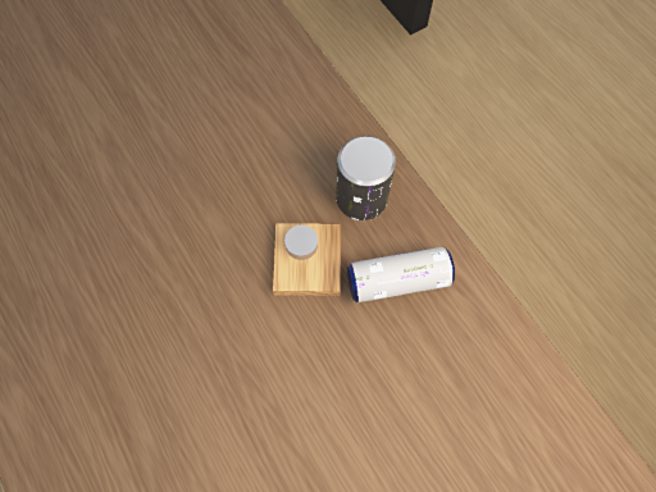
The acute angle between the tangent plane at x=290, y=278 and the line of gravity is 90°.
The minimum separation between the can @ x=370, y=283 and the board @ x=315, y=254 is 0.009 metres.
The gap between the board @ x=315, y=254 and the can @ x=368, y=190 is 0.021 metres.
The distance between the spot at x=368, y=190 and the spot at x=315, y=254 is 0.117 metres.
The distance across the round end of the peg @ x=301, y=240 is 0.044 metres.
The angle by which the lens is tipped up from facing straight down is 23°.
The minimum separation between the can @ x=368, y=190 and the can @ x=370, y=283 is 0.069 metres.
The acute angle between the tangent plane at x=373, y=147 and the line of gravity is 90°.
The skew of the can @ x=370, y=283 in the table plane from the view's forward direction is 78°.
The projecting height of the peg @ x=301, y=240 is 0.017 metres.
